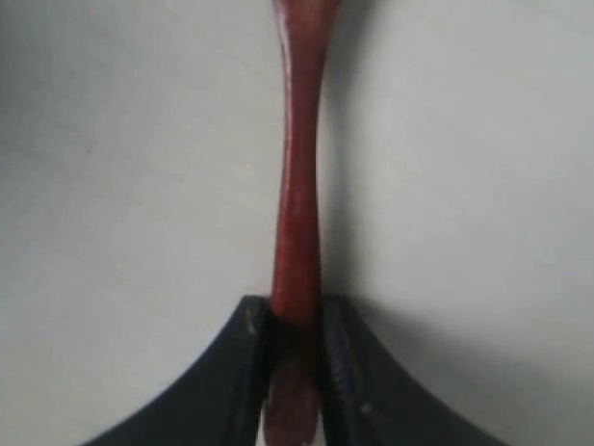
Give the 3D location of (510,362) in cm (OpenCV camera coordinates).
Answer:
(5.4, 3.5, 12.3)

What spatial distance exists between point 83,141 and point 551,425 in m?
0.137

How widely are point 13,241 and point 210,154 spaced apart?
50 millimetres

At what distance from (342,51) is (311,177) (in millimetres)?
29

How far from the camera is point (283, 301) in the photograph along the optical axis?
0.102 meters

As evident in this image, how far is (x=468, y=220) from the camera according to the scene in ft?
0.373

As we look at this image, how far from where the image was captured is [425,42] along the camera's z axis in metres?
0.103

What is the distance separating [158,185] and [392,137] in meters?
0.055

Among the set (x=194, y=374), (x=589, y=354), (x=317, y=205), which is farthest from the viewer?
(x=589, y=354)

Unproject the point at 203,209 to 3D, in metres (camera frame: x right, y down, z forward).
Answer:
(-0.022, -0.003, 0.111)

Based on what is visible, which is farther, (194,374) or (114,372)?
(114,372)

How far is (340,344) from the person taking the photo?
3.65 inches

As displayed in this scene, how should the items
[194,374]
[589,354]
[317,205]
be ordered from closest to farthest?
1. [194,374]
2. [317,205]
3. [589,354]

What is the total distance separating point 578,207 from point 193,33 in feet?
0.320

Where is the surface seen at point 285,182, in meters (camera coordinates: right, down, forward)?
(-0.002, -0.009, 0.099)

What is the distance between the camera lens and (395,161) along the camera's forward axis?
0.110m

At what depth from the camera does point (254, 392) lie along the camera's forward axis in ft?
0.290

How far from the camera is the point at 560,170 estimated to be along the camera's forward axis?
11.1cm

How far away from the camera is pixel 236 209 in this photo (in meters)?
0.111

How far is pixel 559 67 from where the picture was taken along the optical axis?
0.346 ft

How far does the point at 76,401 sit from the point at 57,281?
0.104 ft

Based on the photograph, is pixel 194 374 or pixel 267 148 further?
pixel 267 148
